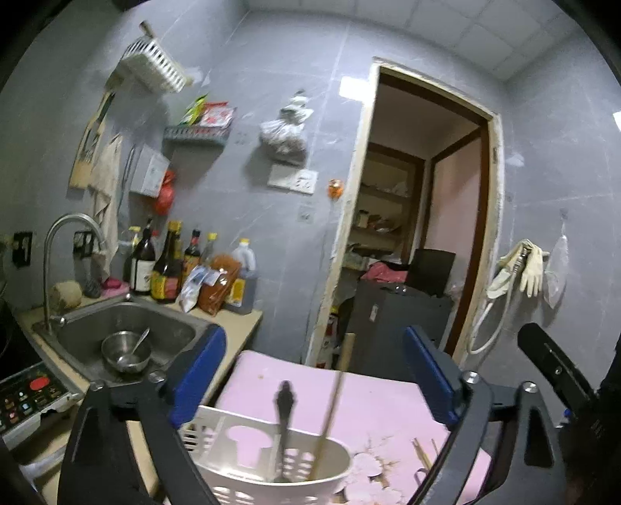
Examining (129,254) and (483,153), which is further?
(483,153)

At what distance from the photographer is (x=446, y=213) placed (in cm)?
162.0

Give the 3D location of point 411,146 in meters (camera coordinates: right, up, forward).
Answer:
(0.980, 1.138, 2.000)

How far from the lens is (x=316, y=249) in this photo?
868 mm

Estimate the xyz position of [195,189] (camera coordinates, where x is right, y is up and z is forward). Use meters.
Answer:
(-0.461, 0.288, 0.833)

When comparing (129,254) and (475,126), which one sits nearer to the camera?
(129,254)

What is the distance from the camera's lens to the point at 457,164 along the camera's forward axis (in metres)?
1.486

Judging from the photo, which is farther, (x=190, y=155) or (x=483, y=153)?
(x=483, y=153)

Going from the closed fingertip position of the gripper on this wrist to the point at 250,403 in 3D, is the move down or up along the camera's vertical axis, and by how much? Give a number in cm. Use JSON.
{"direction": "down", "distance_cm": 21.3}

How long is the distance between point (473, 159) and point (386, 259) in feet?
3.891

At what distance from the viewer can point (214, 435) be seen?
0.166m

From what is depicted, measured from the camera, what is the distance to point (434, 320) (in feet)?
4.237

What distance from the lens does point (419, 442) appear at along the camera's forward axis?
30.1 centimetres

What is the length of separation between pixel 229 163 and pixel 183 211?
26.5 centimetres

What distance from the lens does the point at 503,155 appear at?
83.4cm

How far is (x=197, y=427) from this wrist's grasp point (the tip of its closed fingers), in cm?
16.7

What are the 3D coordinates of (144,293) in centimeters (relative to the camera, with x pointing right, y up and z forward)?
(-56.4, -10.4, 65.5)

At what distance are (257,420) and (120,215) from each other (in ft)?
2.601

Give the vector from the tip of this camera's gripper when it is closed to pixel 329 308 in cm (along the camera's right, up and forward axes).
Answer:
(6.8, -14.1, 76.4)

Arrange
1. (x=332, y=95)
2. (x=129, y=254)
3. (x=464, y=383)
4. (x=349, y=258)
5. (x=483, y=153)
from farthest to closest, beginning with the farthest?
(x=349, y=258) → (x=483, y=153) → (x=332, y=95) → (x=129, y=254) → (x=464, y=383)

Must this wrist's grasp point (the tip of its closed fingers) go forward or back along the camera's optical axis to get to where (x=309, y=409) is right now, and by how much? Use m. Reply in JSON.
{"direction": "forward", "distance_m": 0.244}

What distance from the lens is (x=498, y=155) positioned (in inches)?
33.03

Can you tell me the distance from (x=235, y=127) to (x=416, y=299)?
127.5 centimetres

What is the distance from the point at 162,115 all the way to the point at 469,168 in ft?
5.948

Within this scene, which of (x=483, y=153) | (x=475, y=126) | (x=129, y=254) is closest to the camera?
(x=129, y=254)

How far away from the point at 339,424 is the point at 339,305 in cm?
180.0

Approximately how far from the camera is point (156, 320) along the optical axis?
59.9cm
